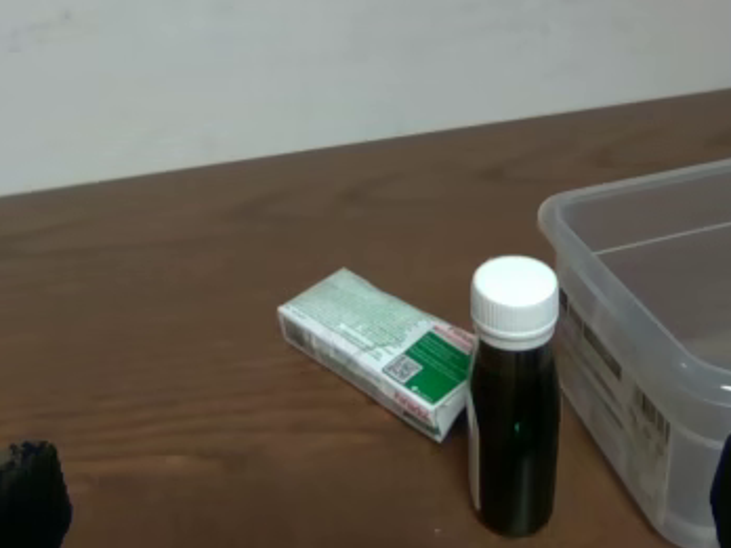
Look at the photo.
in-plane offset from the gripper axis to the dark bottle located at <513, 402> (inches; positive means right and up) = [2, -3]
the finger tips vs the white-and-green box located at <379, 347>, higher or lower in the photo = lower
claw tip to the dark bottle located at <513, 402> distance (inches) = 6
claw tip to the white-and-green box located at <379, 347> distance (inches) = 9
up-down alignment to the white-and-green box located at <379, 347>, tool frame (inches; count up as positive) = -5
